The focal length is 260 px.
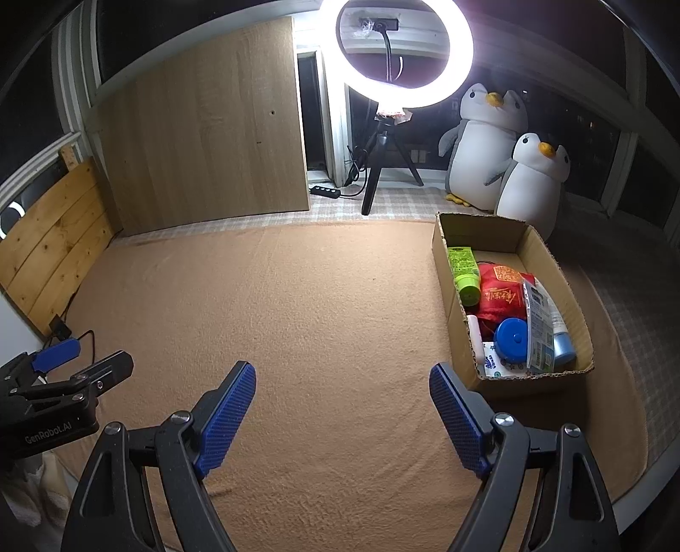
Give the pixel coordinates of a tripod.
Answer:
(383, 140)

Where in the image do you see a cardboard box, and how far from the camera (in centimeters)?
(453, 312), 27.1 centimeters

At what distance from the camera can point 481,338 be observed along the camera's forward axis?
228mm

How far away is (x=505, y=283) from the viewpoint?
26.1cm

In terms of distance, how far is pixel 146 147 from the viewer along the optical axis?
40.1 cm

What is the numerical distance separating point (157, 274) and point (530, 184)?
2.207 ft

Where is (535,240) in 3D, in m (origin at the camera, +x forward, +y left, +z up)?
(0.316, -0.300, 0.082)

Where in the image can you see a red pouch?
(502,293)

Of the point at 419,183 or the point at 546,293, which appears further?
the point at 419,183

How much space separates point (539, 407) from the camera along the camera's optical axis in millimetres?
211

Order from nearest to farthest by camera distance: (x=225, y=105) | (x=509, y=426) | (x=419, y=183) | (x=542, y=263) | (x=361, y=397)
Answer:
(x=509, y=426) < (x=361, y=397) < (x=542, y=263) < (x=225, y=105) < (x=419, y=183)

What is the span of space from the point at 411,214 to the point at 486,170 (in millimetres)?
176

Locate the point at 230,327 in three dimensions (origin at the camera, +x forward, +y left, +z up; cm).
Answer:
(32.3, 14.6, -4.4)

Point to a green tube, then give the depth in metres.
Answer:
(464,272), 0.289 metres

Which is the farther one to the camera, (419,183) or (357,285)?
(419,183)

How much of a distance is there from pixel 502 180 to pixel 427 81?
21.0 cm

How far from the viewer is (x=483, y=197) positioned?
0.441m

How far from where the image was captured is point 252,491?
18.8cm

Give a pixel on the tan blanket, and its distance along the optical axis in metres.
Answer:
[298, 306], 0.339 metres

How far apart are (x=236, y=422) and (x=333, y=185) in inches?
22.39

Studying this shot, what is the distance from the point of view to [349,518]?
0.170 m

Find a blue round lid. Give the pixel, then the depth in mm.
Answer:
(513, 340), 220 mm

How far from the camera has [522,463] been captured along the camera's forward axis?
0.156 feet
